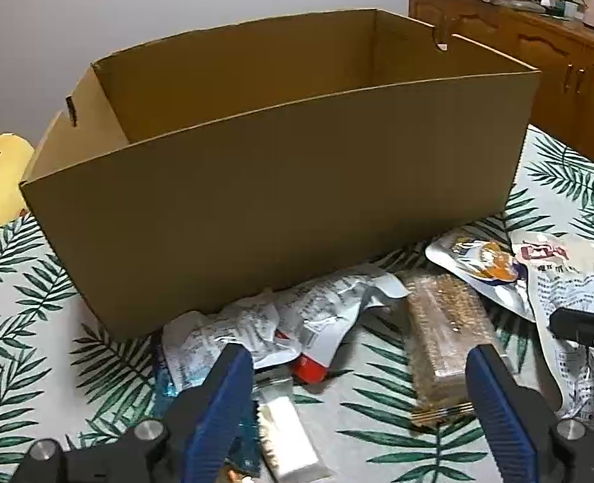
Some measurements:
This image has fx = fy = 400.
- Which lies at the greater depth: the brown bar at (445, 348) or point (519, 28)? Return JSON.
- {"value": "point (519, 28)"}
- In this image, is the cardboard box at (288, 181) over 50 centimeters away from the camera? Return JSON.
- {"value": false}
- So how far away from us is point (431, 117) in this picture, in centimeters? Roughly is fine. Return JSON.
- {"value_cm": 20}
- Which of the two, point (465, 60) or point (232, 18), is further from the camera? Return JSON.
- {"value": "point (232, 18)"}
